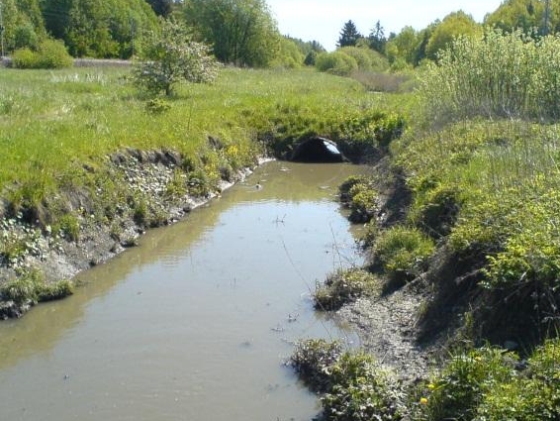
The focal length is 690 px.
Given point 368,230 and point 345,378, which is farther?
point 368,230

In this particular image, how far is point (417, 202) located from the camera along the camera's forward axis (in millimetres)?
13065

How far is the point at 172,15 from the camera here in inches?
1317

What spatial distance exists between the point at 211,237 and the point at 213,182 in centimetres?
464

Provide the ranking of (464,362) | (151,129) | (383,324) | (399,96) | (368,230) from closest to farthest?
(464,362), (383,324), (368,230), (151,129), (399,96)

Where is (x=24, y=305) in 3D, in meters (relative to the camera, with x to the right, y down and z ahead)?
(-3.98, 1.48, 10.56)

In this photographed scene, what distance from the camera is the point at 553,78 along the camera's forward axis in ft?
50.5

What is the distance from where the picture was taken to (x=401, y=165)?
57.9 ft

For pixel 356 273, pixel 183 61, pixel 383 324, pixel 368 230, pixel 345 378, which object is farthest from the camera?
pixel 183 61

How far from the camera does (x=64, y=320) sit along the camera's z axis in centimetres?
1040

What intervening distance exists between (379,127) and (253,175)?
6322 mm

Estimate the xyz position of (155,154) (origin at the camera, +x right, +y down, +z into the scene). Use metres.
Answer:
(-3.21, -1.46, 17.71)

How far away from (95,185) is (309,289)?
5536mm

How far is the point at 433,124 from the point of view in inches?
757

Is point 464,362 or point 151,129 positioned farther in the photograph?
point 151,129

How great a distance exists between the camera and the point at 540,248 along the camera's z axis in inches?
286

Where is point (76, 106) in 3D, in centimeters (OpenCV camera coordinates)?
(-631, -323, 2122)

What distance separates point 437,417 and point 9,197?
851 centimetres

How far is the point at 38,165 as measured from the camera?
13.2m

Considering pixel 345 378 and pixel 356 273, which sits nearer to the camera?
pixel 345 378

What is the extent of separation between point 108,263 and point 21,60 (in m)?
39.8

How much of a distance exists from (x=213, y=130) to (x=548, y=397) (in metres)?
18.3

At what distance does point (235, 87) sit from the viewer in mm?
35731
